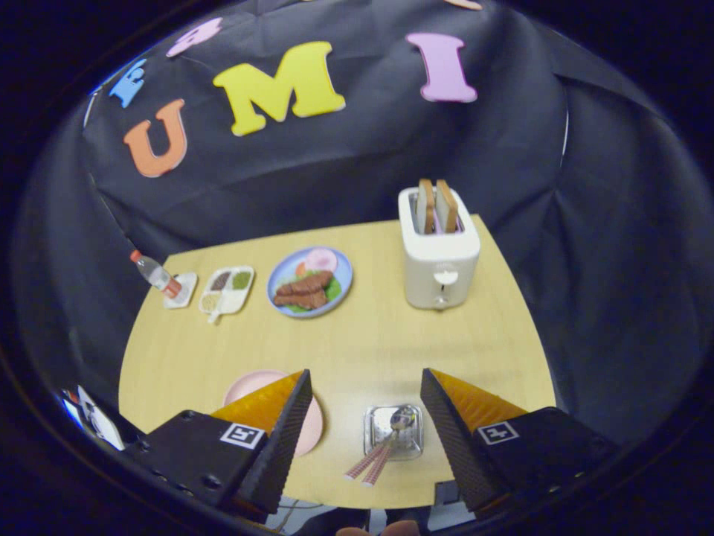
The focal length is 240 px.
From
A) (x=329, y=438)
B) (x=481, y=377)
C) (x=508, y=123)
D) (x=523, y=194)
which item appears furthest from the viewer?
(x=523, y=194)

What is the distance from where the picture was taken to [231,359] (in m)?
0.43

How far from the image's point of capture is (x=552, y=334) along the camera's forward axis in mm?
657

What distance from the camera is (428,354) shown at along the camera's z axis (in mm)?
386

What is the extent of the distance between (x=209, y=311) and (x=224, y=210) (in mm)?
435

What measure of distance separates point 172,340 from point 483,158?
1083mm

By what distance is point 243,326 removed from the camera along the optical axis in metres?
0.49

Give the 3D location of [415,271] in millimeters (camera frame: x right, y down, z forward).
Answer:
(90, 6, 364)

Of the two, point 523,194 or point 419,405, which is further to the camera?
point 523,194

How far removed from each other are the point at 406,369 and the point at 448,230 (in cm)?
28.1

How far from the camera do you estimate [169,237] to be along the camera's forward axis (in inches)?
31.18

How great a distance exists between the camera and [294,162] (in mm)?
633

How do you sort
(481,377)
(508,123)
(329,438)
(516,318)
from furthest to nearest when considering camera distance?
(508,123) > (516,318) > (481,377) > (329,438)

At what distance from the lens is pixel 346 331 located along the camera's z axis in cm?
44.9

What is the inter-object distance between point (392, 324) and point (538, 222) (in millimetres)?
706

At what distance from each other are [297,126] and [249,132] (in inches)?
6.01

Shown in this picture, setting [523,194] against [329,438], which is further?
[523,194]

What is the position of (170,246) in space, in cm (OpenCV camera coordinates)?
(-83.9, -11.8, 82.5)

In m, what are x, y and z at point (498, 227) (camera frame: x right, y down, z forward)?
(0.517, -0.174, 0.757)

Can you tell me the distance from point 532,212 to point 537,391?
0.69 m

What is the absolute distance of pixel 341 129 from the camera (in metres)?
0.56

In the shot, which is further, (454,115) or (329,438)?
(454,115)

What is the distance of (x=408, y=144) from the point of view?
0.59 m
